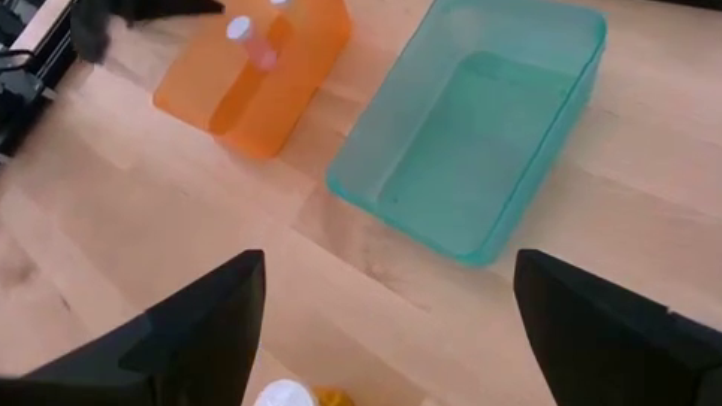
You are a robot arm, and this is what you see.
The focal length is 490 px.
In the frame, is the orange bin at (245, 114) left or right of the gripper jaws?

Left.

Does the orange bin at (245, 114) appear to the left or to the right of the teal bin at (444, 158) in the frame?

Left.

